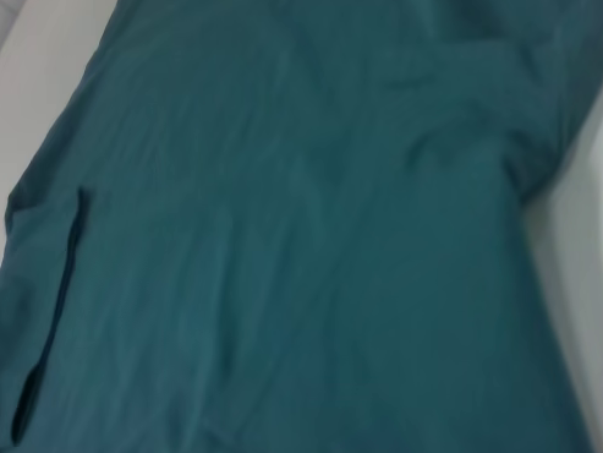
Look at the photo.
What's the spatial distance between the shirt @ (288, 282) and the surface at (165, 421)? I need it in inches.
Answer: Approx. 3.5 in.
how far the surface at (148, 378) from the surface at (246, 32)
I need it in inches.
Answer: Approx. 9.3 in.
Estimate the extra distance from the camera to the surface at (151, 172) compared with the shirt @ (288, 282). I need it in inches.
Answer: Approx. 5.8 in.
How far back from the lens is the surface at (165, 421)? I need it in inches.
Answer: Approx. 13.9 in.
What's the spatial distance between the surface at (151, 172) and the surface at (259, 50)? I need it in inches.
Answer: Approx. 4.1 in.
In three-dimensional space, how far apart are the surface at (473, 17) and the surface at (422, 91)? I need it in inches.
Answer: Approx. 1.6 in.
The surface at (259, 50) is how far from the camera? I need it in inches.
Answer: Approx. 18.3 in.
